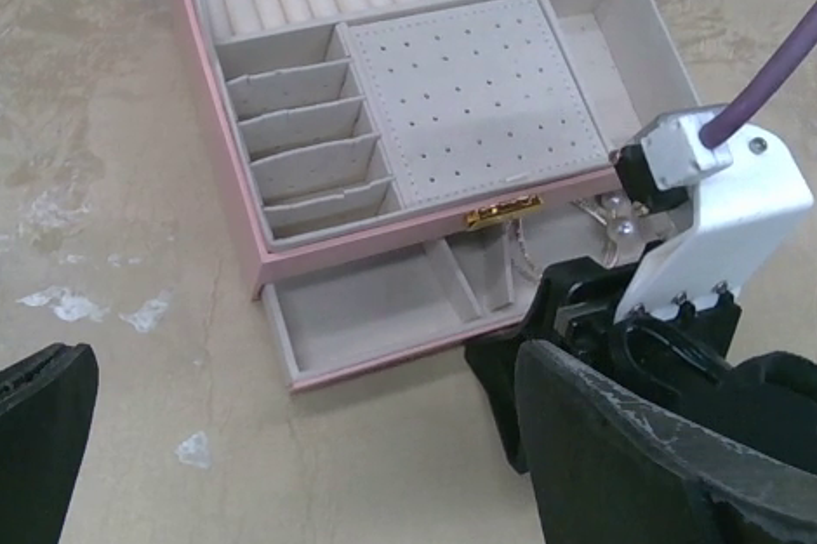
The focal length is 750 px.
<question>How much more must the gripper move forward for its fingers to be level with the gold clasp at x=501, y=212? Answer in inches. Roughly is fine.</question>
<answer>6</answer>
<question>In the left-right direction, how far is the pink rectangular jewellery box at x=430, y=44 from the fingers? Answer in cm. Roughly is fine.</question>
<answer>right by 5</answer>
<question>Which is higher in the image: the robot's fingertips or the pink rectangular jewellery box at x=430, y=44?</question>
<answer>the pink rectangular jewellery box at x=430, y=44</answer>
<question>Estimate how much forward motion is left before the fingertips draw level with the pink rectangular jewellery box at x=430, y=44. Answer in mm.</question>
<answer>225</answer>
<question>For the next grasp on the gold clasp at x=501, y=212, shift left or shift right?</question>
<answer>right</answer>
